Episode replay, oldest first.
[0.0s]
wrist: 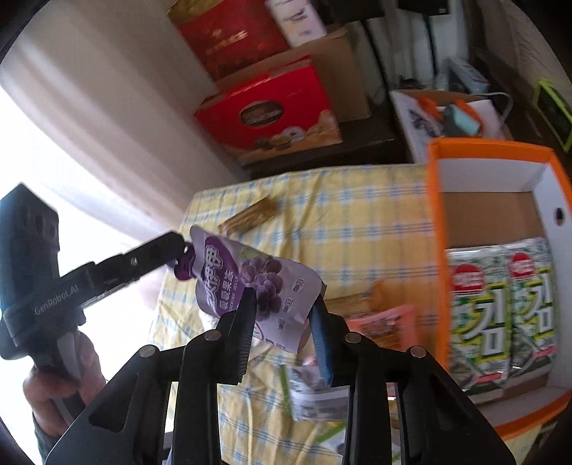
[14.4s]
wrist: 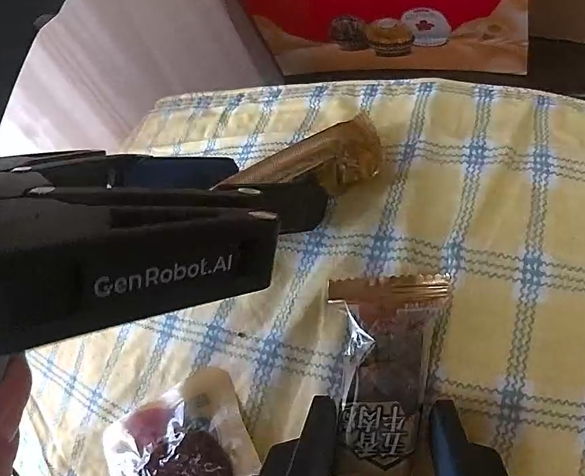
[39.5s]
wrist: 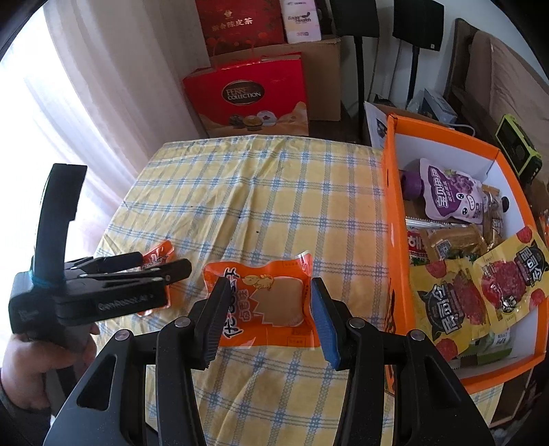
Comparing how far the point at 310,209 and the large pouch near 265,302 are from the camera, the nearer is the large pouch near 265,302.
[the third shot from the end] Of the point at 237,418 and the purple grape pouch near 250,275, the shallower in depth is the purple grape pouch near 250,275.
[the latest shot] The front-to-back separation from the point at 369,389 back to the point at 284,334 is 0.071 meters.
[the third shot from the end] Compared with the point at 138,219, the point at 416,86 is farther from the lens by 0.167 meters.
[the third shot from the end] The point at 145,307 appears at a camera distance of 0.495 meters.
